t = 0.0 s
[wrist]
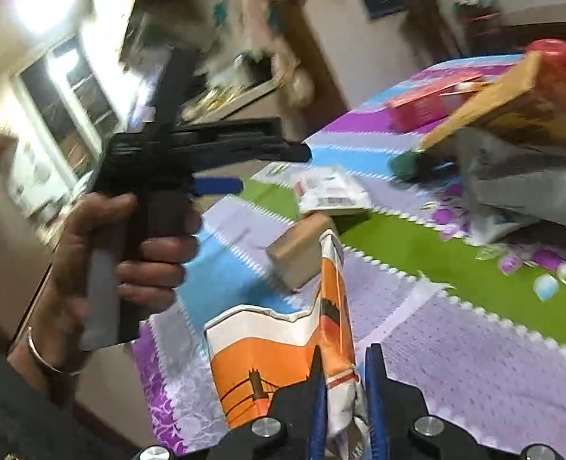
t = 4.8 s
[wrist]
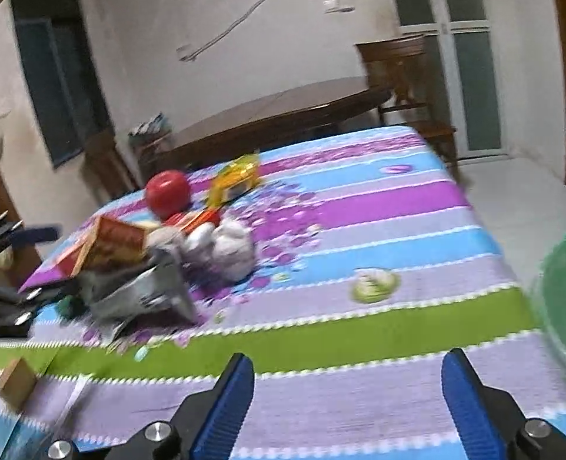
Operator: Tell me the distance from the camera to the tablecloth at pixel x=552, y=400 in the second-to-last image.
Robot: approx. 105 mm
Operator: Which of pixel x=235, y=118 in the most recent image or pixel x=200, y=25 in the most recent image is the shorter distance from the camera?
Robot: pixel x=235, y=118 in the most recent image
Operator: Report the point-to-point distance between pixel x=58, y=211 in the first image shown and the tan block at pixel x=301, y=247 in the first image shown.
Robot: approx. 2986 mm
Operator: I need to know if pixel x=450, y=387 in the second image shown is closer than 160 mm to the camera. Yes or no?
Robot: yes
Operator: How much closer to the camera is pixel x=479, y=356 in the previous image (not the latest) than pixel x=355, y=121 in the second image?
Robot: 2020 mm
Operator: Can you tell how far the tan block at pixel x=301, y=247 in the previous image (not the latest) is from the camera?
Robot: approx. 265 mm
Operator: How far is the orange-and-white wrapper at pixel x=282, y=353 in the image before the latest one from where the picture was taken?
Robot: approx. 123 mm
